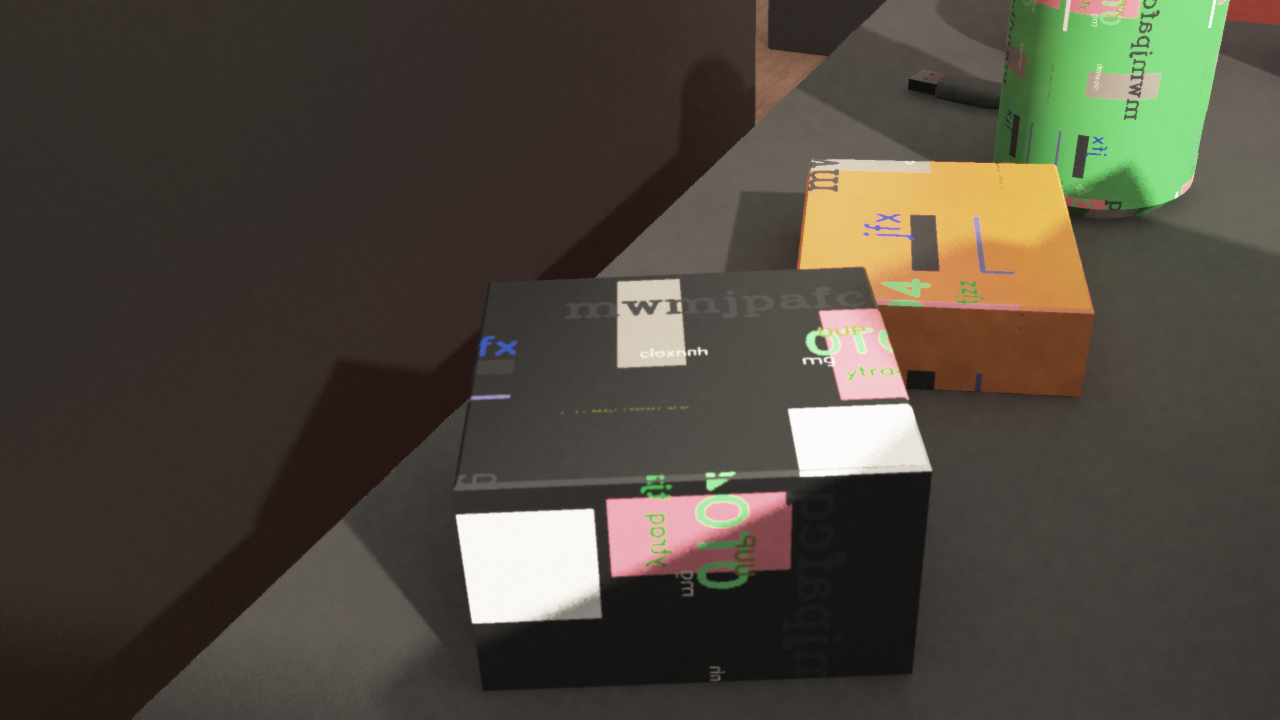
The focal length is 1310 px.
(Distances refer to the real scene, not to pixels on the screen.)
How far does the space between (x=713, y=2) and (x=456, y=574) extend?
41.0cm

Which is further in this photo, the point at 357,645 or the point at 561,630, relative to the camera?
the point at 357,645

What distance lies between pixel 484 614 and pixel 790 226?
211 mm

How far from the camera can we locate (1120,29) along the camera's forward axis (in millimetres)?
377

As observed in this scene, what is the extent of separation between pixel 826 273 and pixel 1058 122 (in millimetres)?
151

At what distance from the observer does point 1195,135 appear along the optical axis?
1.325 ft

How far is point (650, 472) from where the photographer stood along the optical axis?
230 mm

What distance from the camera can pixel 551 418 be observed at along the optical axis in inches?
9.67

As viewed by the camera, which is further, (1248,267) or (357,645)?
(1248,267)

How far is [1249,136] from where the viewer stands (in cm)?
46.3

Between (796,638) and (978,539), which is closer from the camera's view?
(796,638)

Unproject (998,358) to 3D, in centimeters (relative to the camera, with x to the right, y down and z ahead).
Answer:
(9.0, 0.0, 33.0)

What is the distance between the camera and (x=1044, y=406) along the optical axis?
330 mm

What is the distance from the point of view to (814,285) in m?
0.284

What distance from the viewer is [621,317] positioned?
0.276 m

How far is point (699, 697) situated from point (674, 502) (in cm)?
4.6

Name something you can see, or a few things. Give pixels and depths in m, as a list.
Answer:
- box [959, 269]: 0.338 m

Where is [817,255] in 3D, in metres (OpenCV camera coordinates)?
(0.047, -0.028, 0.348)
